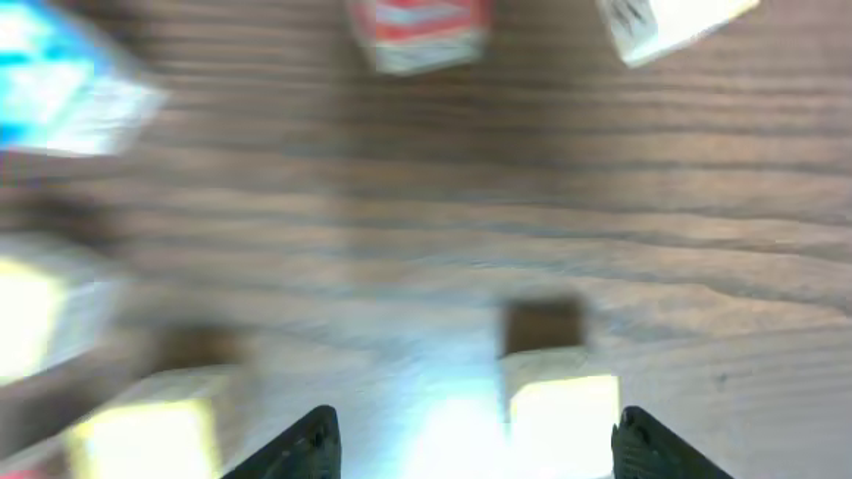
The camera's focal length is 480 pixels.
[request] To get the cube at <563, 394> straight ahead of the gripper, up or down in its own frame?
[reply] down
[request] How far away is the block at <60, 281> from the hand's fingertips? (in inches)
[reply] about 4.8in
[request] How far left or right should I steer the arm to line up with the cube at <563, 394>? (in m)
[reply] right: 0.028m
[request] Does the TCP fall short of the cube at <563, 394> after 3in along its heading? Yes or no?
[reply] no
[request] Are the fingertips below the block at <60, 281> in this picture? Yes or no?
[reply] yes
